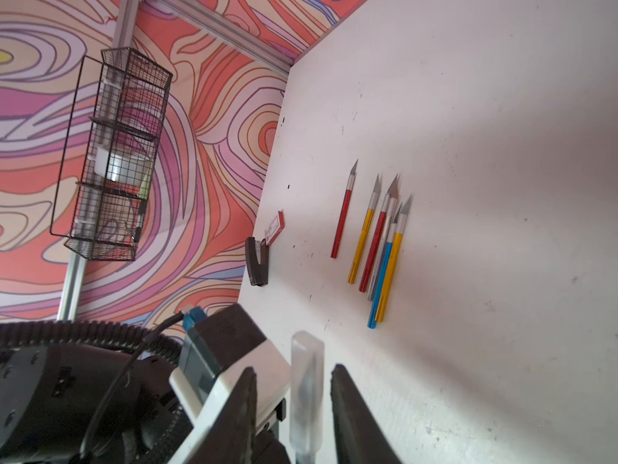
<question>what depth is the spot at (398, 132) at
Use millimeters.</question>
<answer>336 mm</answer>
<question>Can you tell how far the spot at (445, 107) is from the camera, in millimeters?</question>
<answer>288 mm</answer>
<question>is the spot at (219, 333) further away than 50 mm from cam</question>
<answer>yes</answer>
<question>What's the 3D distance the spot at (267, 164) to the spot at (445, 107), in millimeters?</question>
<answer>544 mm</answer>
